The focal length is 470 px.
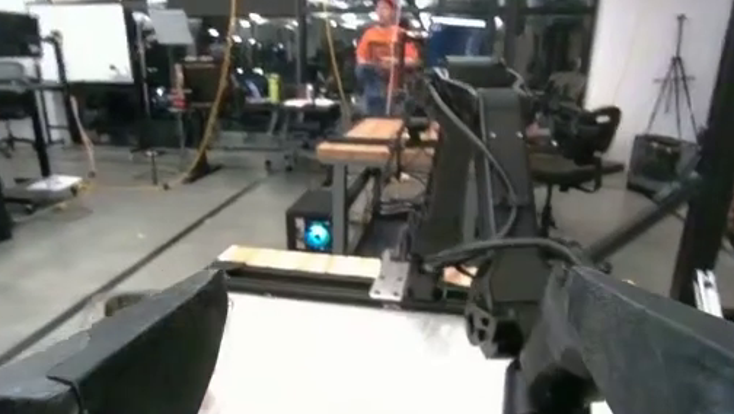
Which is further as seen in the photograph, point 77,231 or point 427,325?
point 77,231

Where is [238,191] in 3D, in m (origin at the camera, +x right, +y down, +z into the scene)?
(-1.123, -0.132, 4.066)

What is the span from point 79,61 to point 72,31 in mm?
263

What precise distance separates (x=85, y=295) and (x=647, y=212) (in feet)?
8.150

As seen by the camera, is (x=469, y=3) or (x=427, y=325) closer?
(x=427, y=325)

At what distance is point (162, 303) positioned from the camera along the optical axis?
8.3cm

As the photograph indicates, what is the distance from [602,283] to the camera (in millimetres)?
96

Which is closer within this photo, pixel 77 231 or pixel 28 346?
pixel 28 346

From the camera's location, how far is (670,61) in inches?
151.79

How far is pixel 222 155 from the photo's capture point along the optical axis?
4.967 metres

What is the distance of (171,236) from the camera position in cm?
307.0

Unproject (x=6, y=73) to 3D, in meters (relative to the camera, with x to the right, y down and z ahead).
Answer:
(-2.587, -0.956, 3.273)

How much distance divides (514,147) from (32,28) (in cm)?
396.8

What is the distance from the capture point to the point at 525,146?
1.402 feet

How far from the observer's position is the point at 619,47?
405.9 centimetres

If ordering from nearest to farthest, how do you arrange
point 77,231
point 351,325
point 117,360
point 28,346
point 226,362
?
point 117,360
point 226,362
point 351,325
point 28,346
point 77,231

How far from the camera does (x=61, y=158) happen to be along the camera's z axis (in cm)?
460.5

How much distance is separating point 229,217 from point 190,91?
117.7 centimetres

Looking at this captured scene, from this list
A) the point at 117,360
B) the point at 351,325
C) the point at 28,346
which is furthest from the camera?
the point at 28,346

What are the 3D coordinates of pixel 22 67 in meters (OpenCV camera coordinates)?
(-2.483, -1.002, 3.293)

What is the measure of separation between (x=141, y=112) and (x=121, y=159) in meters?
0.723

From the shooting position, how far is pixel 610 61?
412.3 centimetres

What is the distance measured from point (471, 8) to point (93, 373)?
4479 mm
